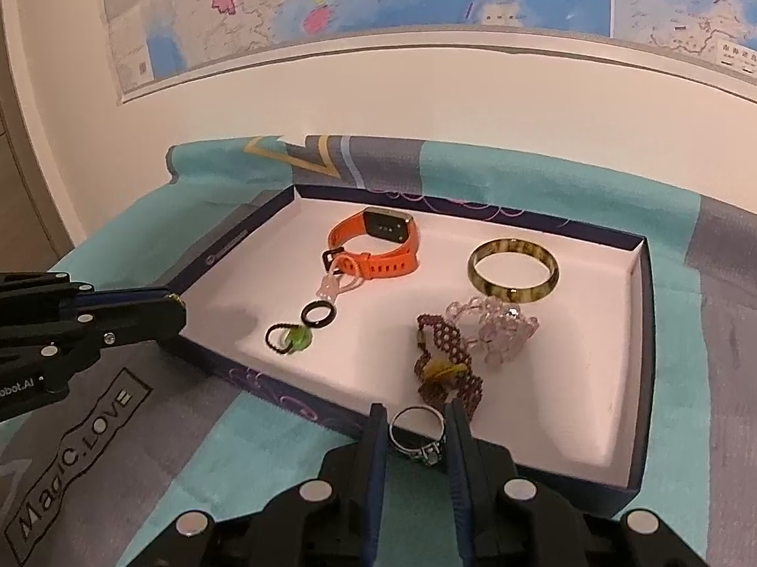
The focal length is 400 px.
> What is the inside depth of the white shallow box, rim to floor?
about 1 inch
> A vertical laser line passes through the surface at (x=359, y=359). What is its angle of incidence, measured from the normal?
about 1 degree
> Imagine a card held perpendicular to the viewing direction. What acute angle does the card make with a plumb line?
about 38 degrees
